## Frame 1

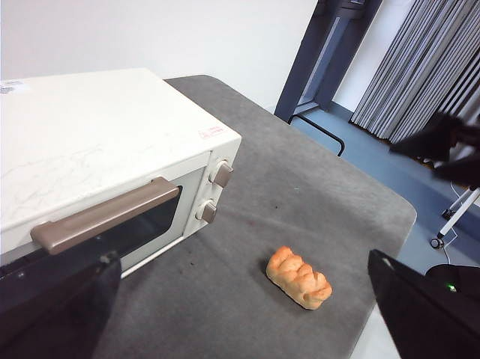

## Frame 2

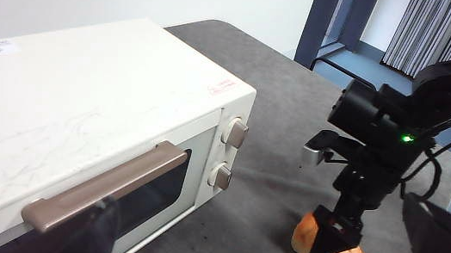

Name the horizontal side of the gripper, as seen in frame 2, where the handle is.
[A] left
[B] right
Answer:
A
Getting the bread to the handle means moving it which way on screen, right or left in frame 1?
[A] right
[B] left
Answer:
B
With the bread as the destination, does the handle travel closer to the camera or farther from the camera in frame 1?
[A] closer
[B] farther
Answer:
B
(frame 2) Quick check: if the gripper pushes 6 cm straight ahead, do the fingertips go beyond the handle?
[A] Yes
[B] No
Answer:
B
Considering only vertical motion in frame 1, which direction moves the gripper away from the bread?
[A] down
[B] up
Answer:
B
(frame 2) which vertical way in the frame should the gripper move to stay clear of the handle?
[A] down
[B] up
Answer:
B
